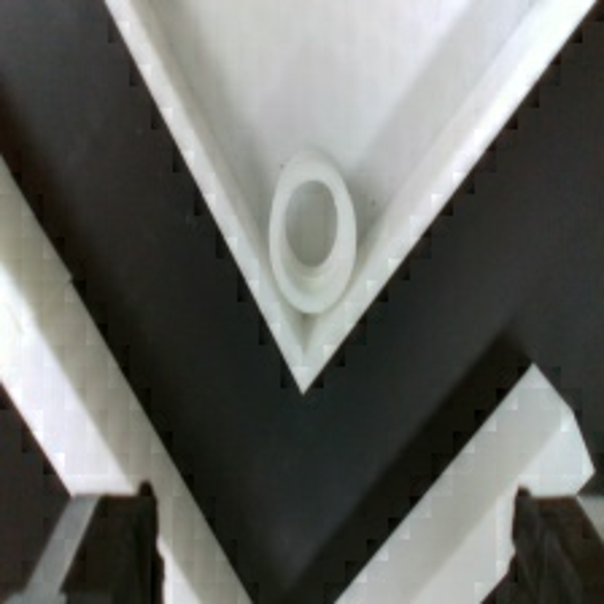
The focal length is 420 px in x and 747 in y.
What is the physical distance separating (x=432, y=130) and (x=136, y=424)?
146 millimetres

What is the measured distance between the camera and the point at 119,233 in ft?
0.604

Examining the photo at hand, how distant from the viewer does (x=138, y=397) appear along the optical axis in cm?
19.7

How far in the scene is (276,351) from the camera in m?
0.196

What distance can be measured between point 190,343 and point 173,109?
0.066 metres

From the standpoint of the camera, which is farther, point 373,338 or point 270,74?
point 373,338

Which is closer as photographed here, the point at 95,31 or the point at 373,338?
the point at 95,31

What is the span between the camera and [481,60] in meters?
0.177

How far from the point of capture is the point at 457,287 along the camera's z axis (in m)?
0.195

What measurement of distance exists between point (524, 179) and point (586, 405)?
0.074 metres

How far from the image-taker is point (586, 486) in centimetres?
21.6

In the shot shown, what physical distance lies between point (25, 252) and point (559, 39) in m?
0.207

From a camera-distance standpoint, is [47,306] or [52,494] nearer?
[47,306]

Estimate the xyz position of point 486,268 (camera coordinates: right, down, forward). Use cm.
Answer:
(8.2, -0.7, 19.4)

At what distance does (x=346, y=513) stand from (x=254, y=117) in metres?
0.116

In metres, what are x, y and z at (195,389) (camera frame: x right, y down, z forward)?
(-0.051, 0.024, 0.197)

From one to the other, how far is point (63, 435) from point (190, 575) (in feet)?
0.199

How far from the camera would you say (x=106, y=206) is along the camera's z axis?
0.597ft

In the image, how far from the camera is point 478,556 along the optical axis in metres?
0.184

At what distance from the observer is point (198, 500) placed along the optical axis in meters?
0.207

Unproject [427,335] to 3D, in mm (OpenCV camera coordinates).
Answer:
(56, 10, 198)
